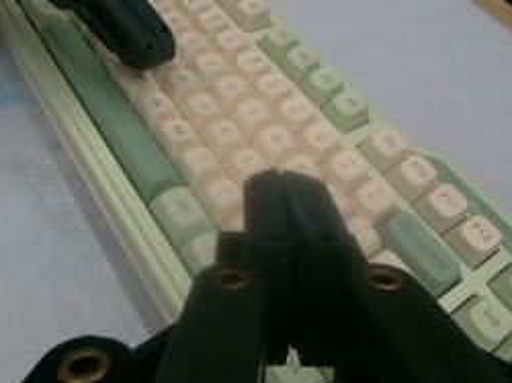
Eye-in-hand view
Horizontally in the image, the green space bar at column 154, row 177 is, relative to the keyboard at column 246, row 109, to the left.
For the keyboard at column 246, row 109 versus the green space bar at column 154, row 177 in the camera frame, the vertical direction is up.
